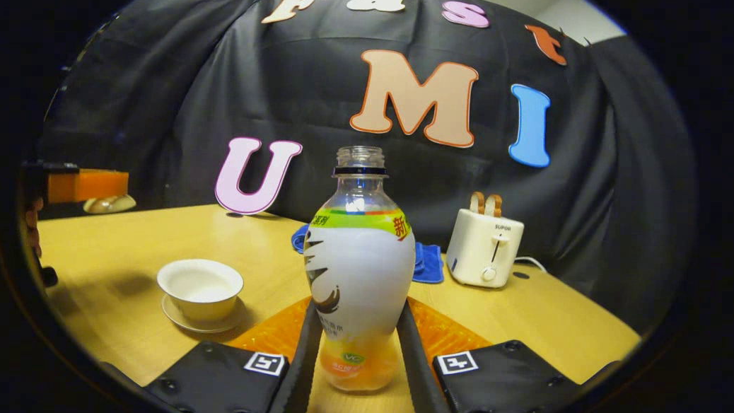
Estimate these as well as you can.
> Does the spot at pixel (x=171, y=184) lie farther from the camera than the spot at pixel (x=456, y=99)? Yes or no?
yes
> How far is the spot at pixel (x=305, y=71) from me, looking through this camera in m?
0.634 m
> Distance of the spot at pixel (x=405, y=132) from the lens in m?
0.616 m
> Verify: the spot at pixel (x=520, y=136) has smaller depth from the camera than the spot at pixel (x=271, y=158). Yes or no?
yes
